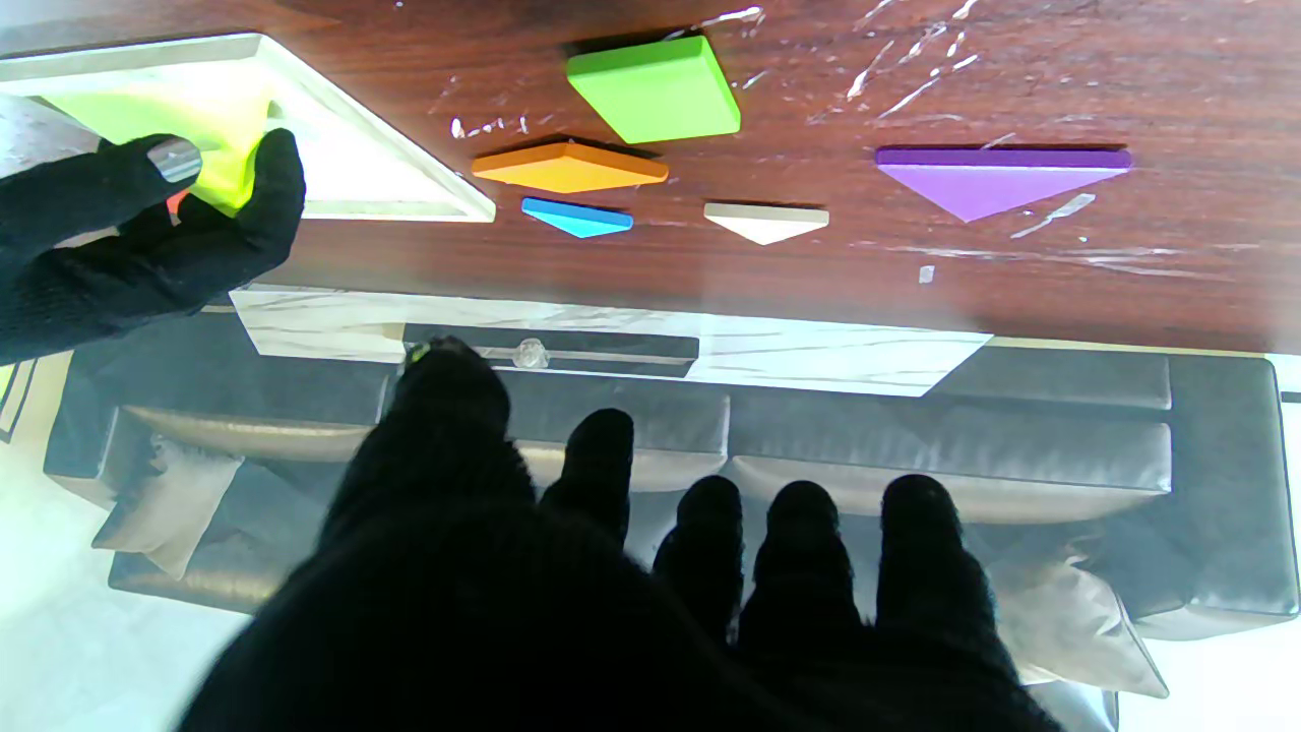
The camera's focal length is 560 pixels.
**Question:** If you scanned the image starting at its left edge, which would you reach last, the purple triangle @ x=978, y=181 or the green square?
**Answer:** The purple triangle

**Question:** Would the left-right distance between the purple triangle @ x=978, y=181 and the green square start shrinking if the purple triangle @ x=978, y=181 rolled toward the left of the picture?
**Answer:** Yes

**Question:** Trimming the image upward from its lower edge, which of the green square or the blue triangle @ x=584, y=222 is the last to be trimmed off?
**Answer:** The green square

**Question:** If you index the photo as a matrix with rows counted from the top, does the green square sit in a later row than the blue triangle @ x=584, y=222?
**Answer:** No

